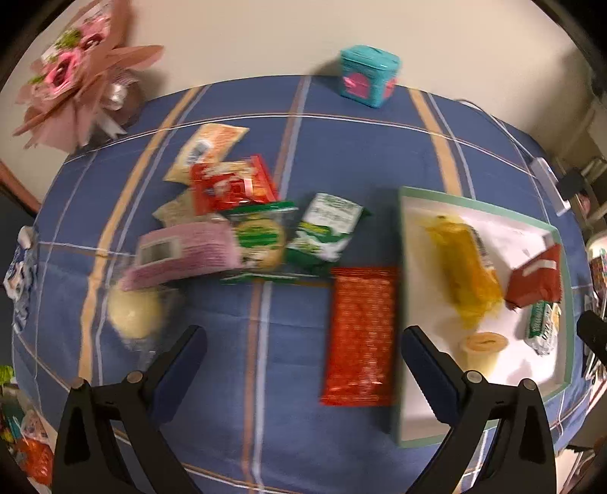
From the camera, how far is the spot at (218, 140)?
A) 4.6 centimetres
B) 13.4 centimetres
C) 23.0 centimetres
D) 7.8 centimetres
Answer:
C
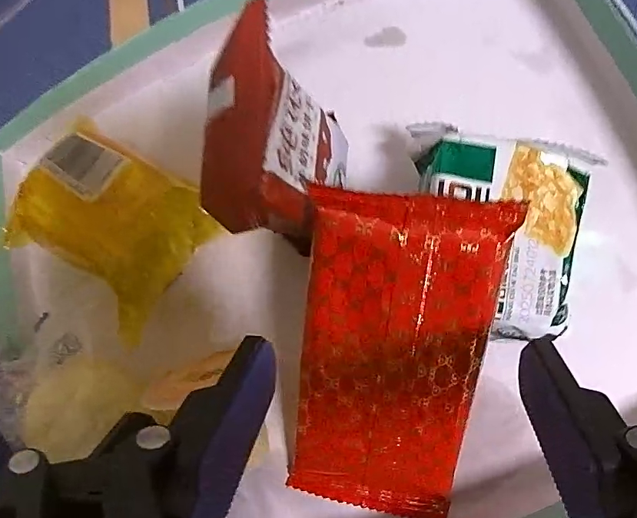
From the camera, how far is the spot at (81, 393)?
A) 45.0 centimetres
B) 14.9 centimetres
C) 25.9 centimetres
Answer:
B
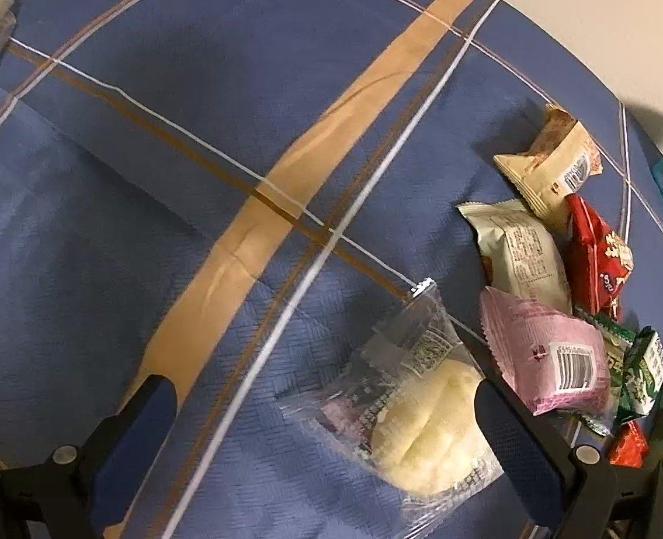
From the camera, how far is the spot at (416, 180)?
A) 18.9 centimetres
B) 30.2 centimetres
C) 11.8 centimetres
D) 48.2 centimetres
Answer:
A
